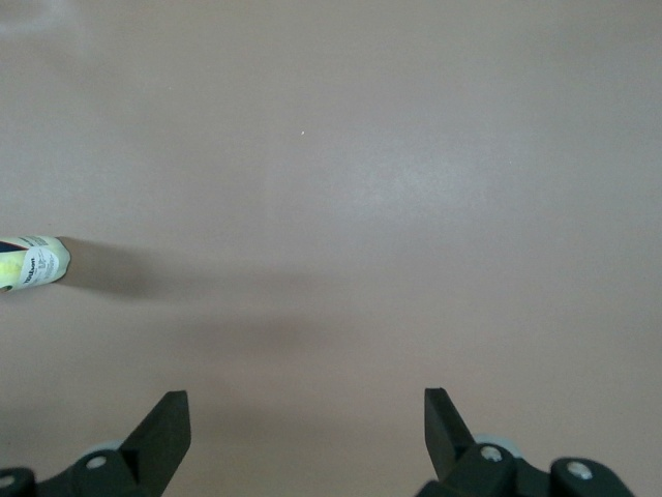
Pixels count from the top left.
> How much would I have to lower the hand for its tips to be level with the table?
about 45.2 cm
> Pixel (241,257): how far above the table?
about 0.0 cm
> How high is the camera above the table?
about 61.0 cm
